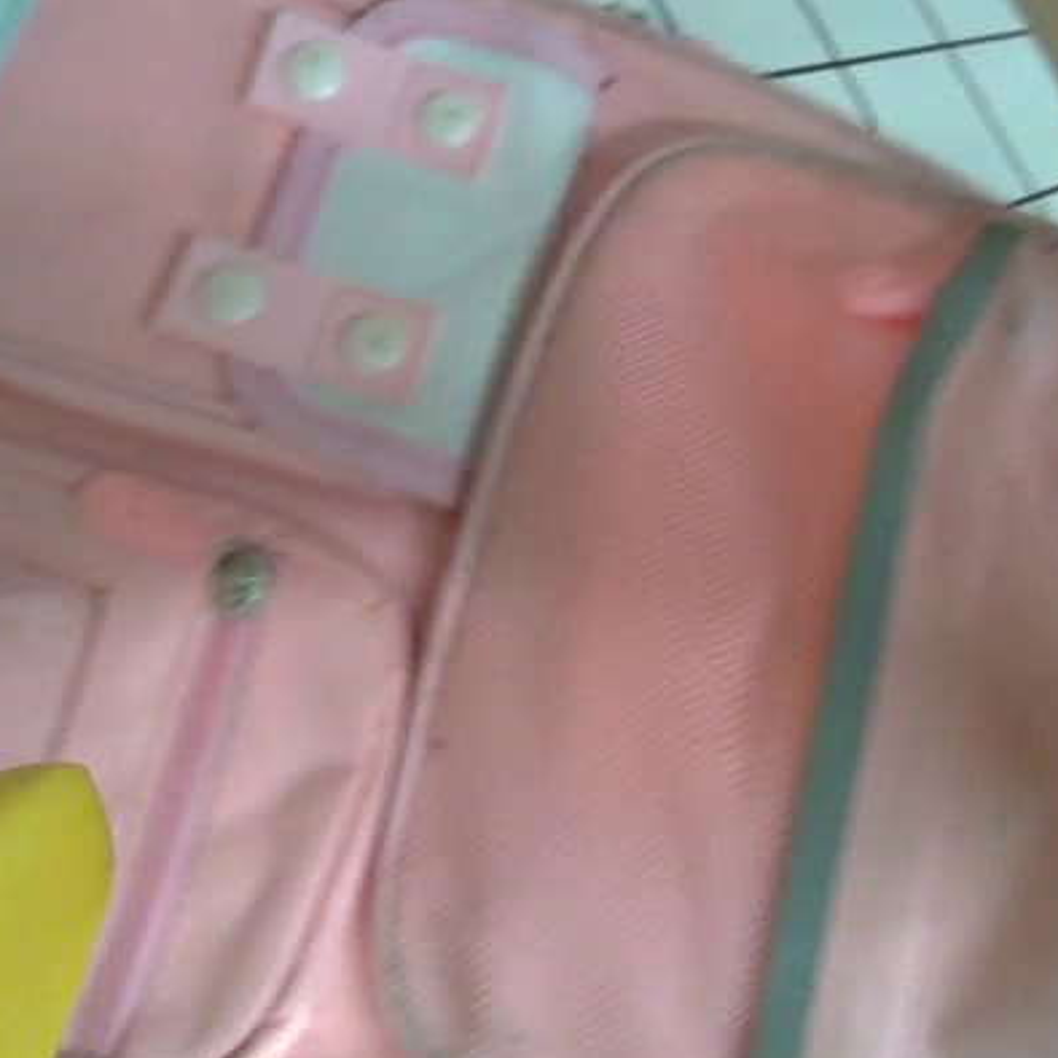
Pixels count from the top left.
* **lens-to-bag at 616,573 distance (cm):** 22
* **length of the pink buckle at 347,89 (cm):** 6
